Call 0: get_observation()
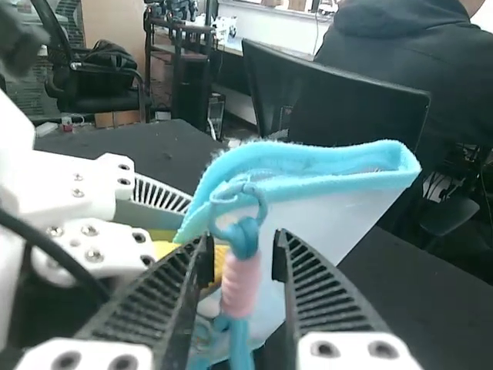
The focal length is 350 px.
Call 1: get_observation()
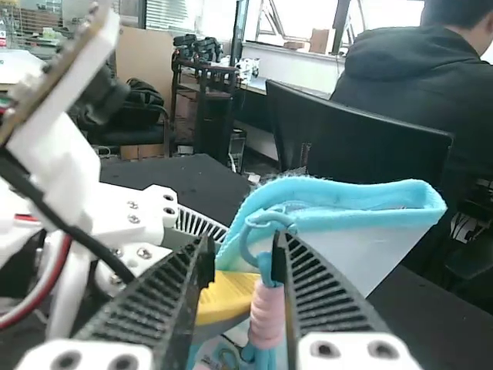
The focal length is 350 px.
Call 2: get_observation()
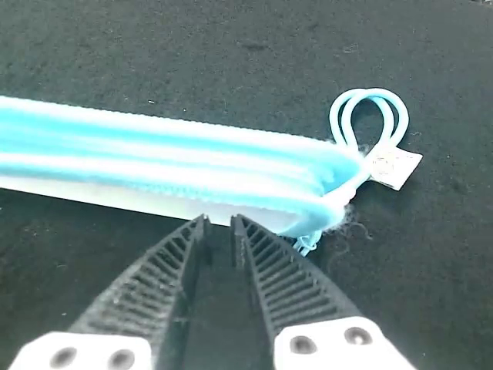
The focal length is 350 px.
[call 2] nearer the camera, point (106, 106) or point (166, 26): Point (106, 106)
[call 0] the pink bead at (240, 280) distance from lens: 0.136 m
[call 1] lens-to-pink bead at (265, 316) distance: 0.149 m
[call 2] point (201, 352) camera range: 0.170 m
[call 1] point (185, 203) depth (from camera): 0.538 m
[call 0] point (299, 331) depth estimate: 0.080 m
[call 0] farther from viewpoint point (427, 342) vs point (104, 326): Point (427, 342)
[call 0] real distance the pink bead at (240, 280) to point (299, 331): 0.058 m
